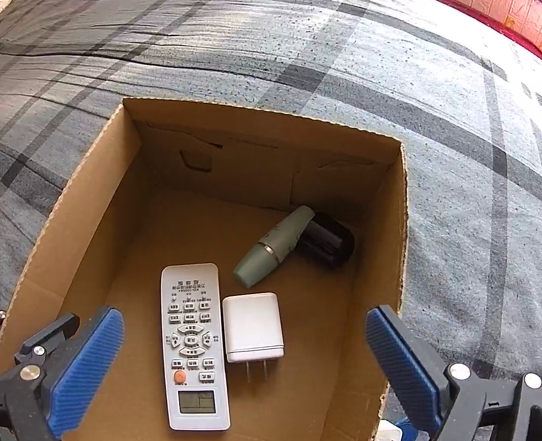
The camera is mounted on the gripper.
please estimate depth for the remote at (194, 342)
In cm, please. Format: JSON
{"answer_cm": 20.6}
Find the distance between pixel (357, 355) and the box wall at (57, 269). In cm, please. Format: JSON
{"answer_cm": 21.0}
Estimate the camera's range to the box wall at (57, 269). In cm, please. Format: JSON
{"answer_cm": 16.1}
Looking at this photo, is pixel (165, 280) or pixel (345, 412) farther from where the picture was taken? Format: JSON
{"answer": "pixel (165, 280)"}
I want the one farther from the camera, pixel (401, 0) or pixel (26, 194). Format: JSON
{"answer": "pixel (401, 0)"}
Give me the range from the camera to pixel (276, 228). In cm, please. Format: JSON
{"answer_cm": 25.5}
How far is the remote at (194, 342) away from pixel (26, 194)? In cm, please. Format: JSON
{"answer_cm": 29.6}
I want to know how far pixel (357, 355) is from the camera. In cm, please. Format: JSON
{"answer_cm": 18.4}
